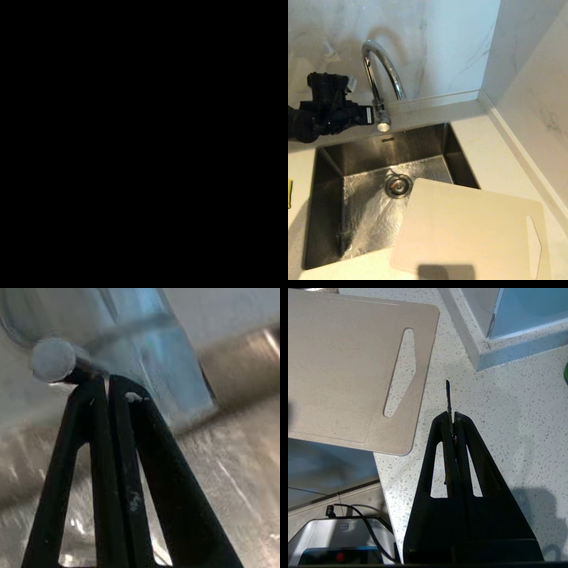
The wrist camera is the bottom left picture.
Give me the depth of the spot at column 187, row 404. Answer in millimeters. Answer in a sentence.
Measured from the camera, the spot at column 187, row 404 is 188 mm away.
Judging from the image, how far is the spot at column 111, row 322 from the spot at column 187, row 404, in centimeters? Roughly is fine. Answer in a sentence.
The spot at column 111, row 322 and the spot at column 187, row 404 are 4 cm apart.
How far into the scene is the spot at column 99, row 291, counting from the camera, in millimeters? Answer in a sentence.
The spot at column 99, row 291 sits 184 mm from the camera.
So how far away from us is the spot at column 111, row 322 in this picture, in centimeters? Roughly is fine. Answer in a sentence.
Relative to the camera, the spot at column 111, row 322 sits at a depth of 18 cm.
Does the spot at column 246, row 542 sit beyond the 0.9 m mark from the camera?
nope
